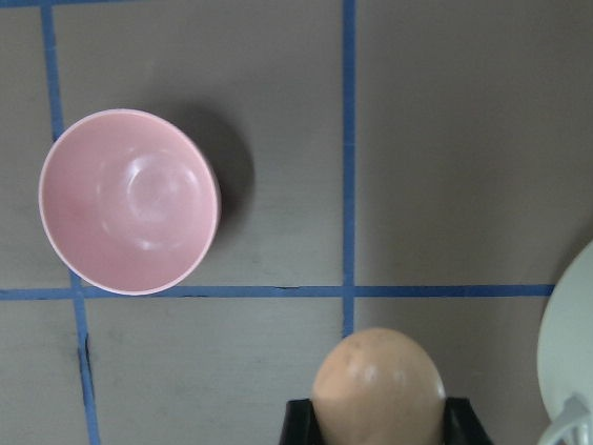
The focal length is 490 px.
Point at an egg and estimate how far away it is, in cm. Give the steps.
Location: (380, 397)
Edges: (315, 415), (443, 415)
Span in the image = 443 − 315 = 128 px
Physical span ≈ 4.0 cm
Depth = focal length × physical span ÷ span in the image = 490 × 4.0 ÷ 128 = 15.3 cm
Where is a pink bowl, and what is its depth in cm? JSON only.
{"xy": [129, 189], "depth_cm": 40.5}
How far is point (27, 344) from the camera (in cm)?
44.8
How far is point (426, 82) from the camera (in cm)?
38.0
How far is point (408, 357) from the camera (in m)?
0.153
